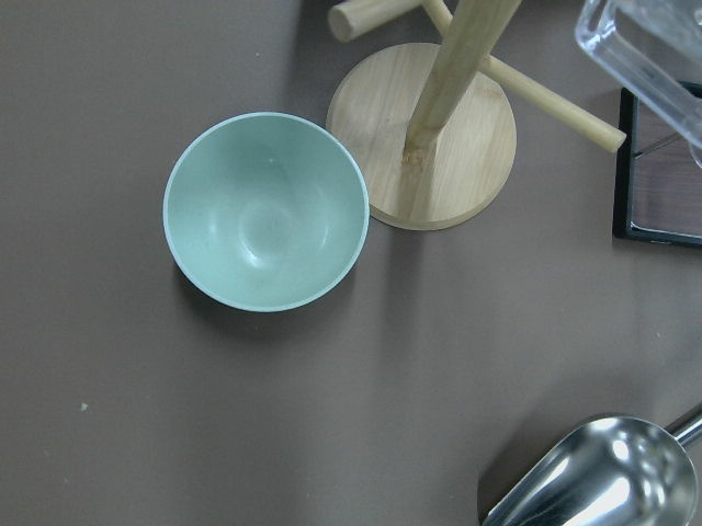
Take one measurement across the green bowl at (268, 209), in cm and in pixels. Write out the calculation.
Real size ≈ 13.5 cm
Edge pixels: (162, 212), (369, 212)
Size in the image = 369 − 162 = 207 px
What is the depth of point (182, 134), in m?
0.40
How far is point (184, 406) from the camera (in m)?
0.37
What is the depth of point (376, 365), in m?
0.38
